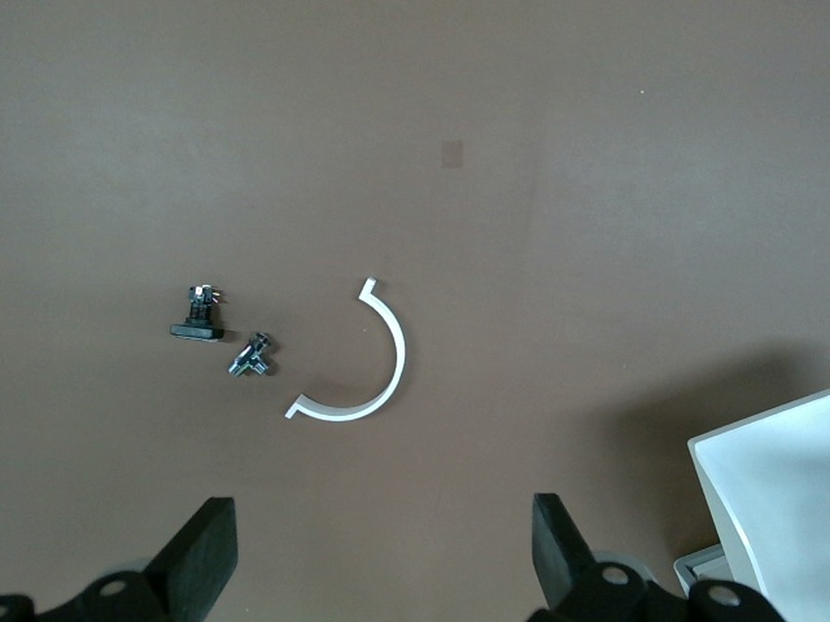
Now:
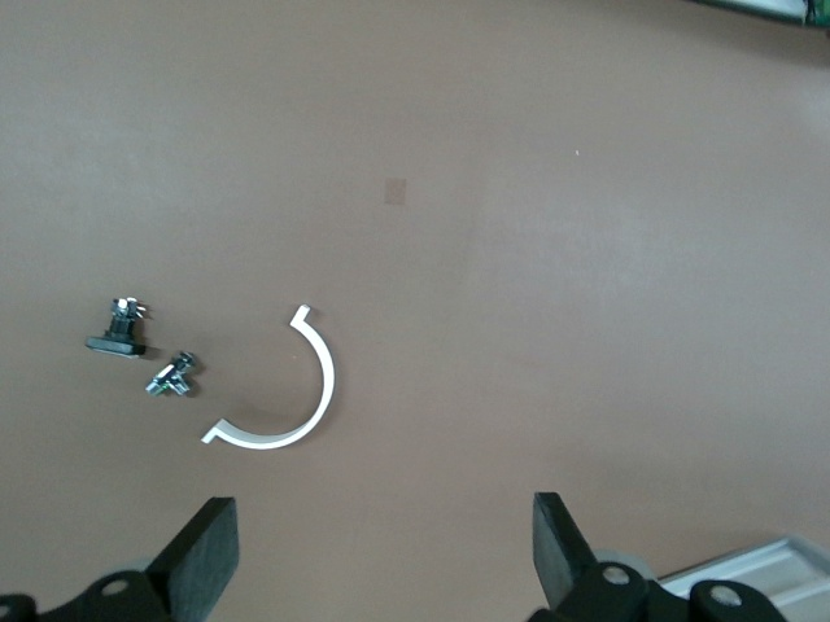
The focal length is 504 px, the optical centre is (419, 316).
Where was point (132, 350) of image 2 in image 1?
[212, 334]
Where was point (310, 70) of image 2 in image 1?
[356, 37]
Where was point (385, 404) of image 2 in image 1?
[458, 370]
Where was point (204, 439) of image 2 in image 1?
[286, 415]
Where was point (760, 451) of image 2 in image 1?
out of view
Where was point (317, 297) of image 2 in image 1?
[382, 269]
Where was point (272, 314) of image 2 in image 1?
[340, 289]
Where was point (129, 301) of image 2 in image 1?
[204, 287]
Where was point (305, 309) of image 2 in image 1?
[371, 281]
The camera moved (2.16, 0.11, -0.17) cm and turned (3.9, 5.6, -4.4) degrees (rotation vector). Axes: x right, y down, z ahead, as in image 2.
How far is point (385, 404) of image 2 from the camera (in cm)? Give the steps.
In image 1: (458, 370)
Lens distortion: small
Without the rotation = (458, 370) rotated by (-3.9, -5.6, 4.4) degrees = (403, 406)
Shift in x = 403 − 385 = 18 px
Pixels from centre = 403 − 419 = -16 px
Depth = (focal length × move right − pixels from centre × move ahead) / shift = (504 × 2.16 − (-16) × (-0.17)) / 18 = (1088.64 − 2.72) / 18 = 1085.92 / 18 = 60.3 cm
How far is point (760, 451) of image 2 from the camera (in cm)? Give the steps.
In image 1: out of view, so can't triangulate
Estimated depth ≈ 61.6 cm
